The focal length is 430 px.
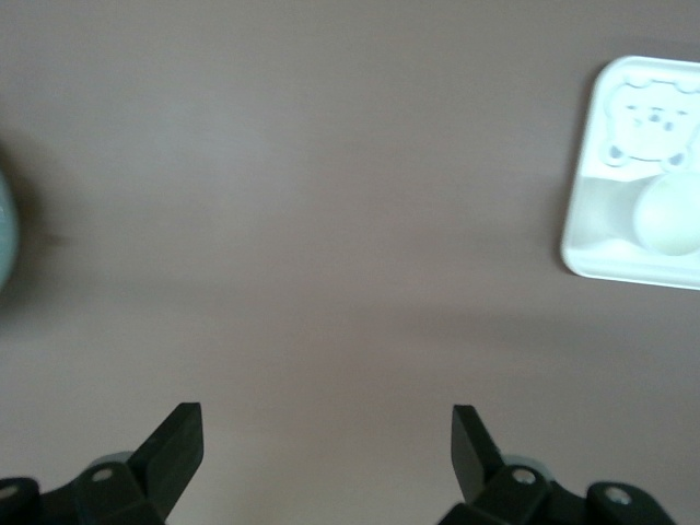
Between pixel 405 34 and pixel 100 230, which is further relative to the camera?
pixel 100 230

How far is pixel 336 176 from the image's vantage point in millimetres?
448

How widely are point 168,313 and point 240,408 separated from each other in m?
0.139

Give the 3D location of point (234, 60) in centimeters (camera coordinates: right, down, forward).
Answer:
(-12.1, -21.1, 43.0)

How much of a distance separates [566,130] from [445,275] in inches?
7.57

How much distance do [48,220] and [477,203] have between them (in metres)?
0.471

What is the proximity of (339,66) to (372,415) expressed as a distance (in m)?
0.385

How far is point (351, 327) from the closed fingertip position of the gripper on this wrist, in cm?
31.4

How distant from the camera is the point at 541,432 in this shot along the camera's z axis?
1.620ft

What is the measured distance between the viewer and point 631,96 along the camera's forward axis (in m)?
0.420

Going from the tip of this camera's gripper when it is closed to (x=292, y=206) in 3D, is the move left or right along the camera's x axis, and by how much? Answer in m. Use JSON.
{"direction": "left", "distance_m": 0.055}

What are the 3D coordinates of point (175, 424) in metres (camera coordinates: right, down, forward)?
(-0.056, 0.050, 0.133)

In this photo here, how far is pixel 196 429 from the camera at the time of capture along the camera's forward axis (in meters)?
0.148

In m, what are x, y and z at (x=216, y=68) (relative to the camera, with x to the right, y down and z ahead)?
(-0.141, -0.204, 0.432)

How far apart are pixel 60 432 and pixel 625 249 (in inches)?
27.01

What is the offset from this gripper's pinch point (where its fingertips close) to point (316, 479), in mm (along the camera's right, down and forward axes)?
(-35, 197, 350)

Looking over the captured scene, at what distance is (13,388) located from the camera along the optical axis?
19.95 inches

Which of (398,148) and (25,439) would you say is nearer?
(398,148)

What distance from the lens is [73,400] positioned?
1.663ft

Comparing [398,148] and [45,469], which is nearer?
[398,148]

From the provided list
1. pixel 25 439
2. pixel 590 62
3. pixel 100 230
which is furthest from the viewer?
pixel 25 439

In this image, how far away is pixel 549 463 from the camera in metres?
0.500

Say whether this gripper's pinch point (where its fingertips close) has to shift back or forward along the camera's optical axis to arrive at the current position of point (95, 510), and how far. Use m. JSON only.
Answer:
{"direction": "back", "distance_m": 0.071}

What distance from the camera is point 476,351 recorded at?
478mm

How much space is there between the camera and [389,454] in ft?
1.657

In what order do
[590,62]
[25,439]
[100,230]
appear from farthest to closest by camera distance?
[25,439] → [100,230] → [590,62]

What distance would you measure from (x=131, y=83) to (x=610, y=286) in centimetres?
55.5
